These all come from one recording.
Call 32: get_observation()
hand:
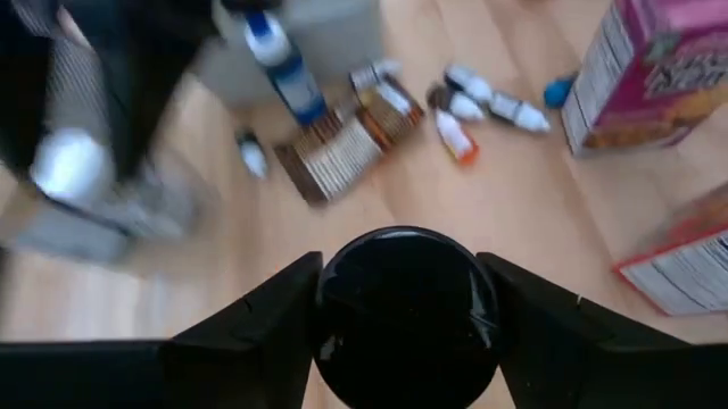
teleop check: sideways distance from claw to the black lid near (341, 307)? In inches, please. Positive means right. -0.6
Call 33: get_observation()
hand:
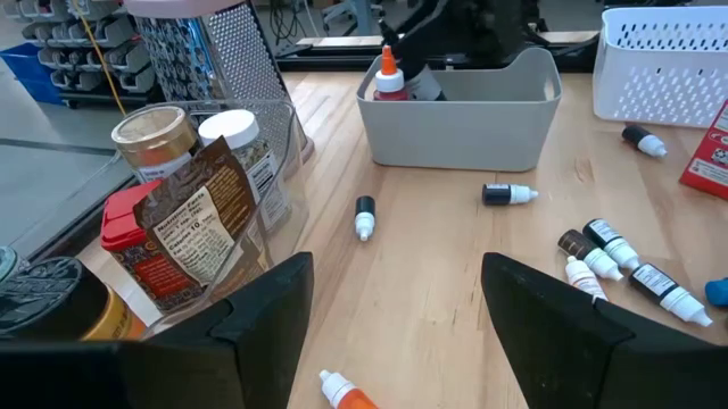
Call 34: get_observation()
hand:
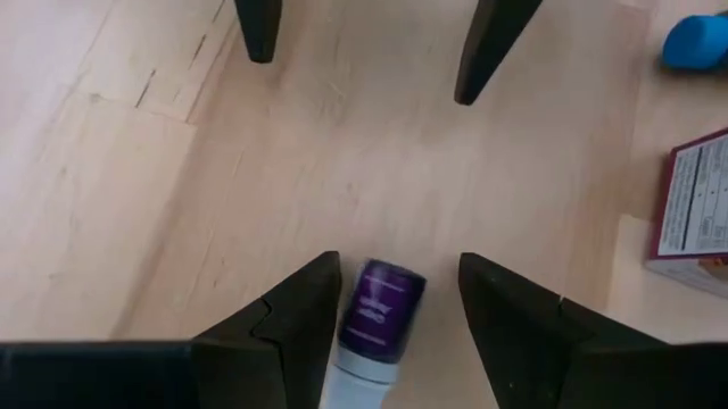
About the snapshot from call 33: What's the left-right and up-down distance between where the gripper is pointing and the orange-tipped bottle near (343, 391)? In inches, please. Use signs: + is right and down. (-0.9, 4.8)
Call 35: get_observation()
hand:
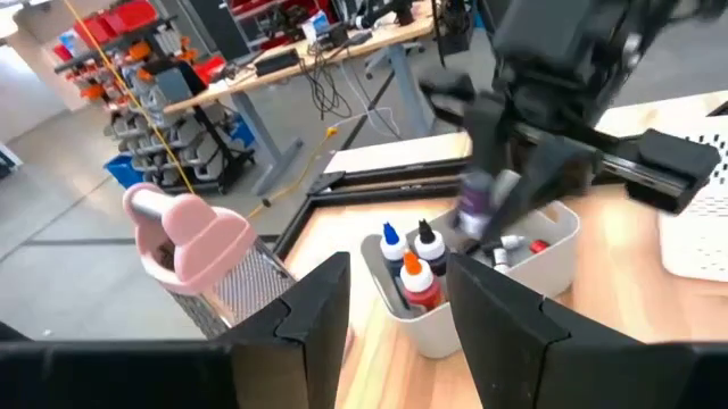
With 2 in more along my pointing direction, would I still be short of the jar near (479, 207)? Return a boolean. True
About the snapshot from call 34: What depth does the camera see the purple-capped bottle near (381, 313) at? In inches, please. 3.5
